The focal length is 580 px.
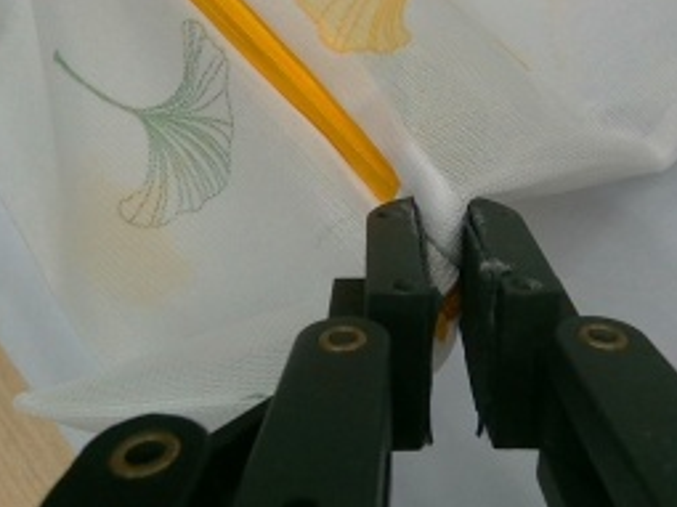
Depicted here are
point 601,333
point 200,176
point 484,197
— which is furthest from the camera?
point 200,176

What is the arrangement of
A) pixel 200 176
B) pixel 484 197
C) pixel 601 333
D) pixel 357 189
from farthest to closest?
pixel 200 176 → pixel 357 189 → pixel 484 197 → pixel 601 333

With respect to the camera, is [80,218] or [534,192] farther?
[80,218]

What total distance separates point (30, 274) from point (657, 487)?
0.619ft

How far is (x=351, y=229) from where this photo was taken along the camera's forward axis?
14.3cm

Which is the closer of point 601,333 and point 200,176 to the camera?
point 601,333

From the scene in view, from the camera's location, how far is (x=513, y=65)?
0.487 ft

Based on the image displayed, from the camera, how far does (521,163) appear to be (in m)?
0.120

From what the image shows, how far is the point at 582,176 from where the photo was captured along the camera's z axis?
0.429 feet

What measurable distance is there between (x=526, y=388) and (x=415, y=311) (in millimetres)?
18

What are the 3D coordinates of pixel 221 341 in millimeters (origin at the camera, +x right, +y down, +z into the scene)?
(-30, 23, 156)

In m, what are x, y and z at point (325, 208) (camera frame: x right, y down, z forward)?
(-0.003, -0.012, 0.148)

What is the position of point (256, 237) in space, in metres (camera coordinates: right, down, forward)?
(-0.022, -0.005, 0.165)

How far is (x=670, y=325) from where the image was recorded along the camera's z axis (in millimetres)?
134

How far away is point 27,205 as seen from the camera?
19.6 cm

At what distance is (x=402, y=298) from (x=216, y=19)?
116 mm

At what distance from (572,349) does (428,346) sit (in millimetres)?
19

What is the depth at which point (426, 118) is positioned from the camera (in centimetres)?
12.7

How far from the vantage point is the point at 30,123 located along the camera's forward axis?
0.666ft

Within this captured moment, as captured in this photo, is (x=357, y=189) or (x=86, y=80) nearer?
(x=357, y=189)

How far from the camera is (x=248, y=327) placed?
0.156m

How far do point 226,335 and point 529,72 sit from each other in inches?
4.28

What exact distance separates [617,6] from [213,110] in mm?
123
